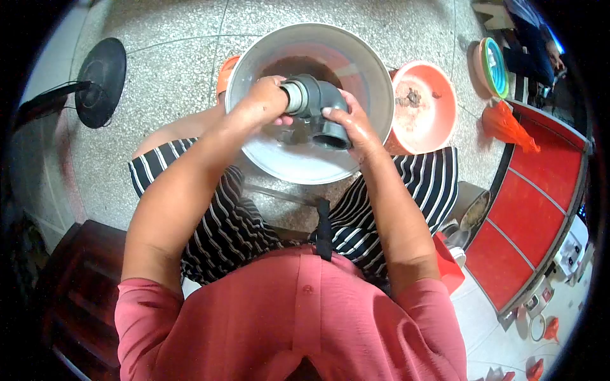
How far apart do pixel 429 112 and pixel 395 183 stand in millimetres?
647

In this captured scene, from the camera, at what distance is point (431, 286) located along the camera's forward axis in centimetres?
19.9

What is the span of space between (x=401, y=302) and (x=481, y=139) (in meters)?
1.183

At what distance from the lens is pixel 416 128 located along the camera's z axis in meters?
0.687

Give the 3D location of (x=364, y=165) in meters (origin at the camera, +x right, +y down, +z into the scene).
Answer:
(0.098, -0.056, 0.309)

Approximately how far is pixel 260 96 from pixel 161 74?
0.586 metres

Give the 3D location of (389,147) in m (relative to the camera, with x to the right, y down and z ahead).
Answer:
(0.348, -0.212, 0.725)

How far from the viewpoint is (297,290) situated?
20.8 centimetres

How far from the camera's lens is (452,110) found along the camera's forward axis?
56.4 centimetres

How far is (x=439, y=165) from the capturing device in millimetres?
311

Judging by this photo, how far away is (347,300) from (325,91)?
295 mm

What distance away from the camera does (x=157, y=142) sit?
221 mm

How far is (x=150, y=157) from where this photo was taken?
0.613 ft

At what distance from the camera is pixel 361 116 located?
0.288 metres

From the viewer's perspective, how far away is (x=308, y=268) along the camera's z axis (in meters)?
0.227

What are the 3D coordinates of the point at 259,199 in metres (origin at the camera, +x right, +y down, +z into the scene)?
(-0.172, 0.001, 0.743)
